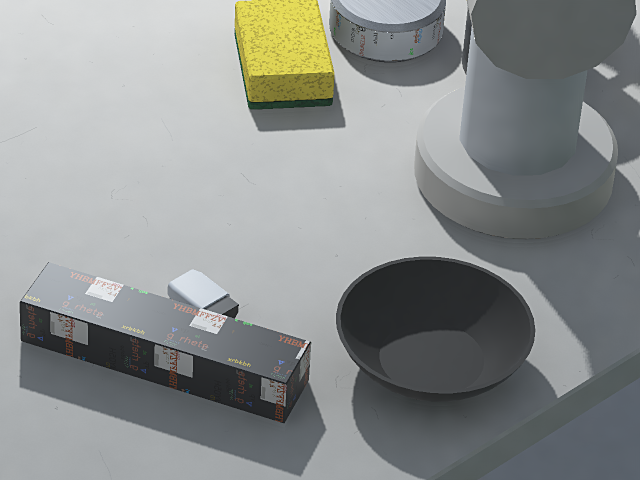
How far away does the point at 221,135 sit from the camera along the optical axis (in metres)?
1.791

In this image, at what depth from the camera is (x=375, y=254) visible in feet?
5.590

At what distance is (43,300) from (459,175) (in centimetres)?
30.3

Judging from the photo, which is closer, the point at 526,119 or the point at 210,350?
the point at 210,350

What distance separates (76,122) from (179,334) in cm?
26.6

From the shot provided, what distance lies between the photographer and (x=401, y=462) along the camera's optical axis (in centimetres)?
156.0

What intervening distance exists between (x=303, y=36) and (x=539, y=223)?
0.797 ft

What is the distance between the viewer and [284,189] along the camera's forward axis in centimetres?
175.0

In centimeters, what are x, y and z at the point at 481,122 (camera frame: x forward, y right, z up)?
(170.6, 10.8, 7.9)

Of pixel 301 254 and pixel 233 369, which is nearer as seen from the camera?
pixel 233 369

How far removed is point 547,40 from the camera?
1.623 meters

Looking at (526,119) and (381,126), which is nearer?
(526,119)

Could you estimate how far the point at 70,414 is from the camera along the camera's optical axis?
157.7 centimetres

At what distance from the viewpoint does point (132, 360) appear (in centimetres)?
159.5

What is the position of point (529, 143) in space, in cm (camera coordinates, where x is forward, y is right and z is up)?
(170.1, 14.0, 6.5)

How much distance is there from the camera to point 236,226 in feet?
5.638

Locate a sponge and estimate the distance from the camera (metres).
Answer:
[283, 54], 1.816 metres

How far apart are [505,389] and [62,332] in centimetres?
28.3

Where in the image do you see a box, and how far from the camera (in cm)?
(165, 342), 157.9 cm
